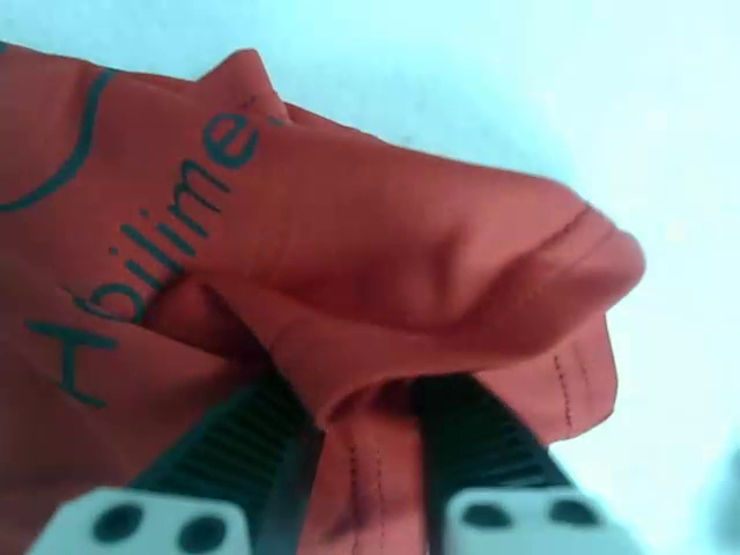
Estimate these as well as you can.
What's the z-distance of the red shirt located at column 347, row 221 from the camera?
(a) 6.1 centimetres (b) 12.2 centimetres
b
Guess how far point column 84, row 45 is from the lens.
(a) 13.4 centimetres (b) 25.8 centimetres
a
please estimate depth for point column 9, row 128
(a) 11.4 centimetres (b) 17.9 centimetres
a
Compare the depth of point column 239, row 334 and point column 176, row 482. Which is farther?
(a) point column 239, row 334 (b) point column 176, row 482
a
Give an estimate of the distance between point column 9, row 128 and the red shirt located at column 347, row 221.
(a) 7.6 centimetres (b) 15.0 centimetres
a
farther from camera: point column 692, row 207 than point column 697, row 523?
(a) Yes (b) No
b
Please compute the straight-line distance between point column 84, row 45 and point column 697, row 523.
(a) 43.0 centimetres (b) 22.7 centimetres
b
